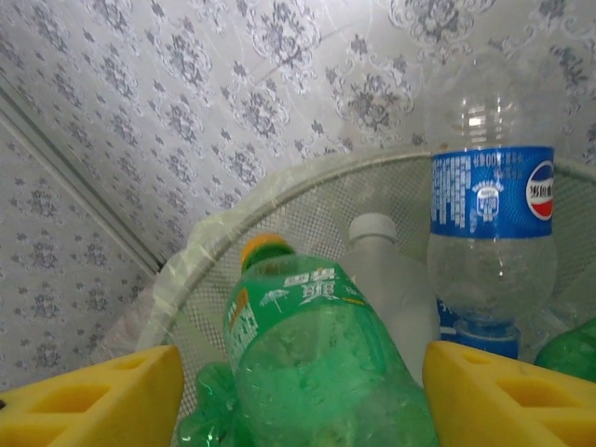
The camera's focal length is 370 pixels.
[request] depth from camera for the green bottle located at (317, 354)
Tell me briefly.
[reply] Somewhere near 11.7 cm.
[request] How far is the blue label located at (491, 233) from the end effector fingertips? Tell me briefly.
[reply] It measures 11.7 cm.
[request] Which way, and how far, should the hand shift sideways to be centered on the green bottle located at (317, 354)? Tell me briefly.
[reply] Estimate: 0.5 cm right.
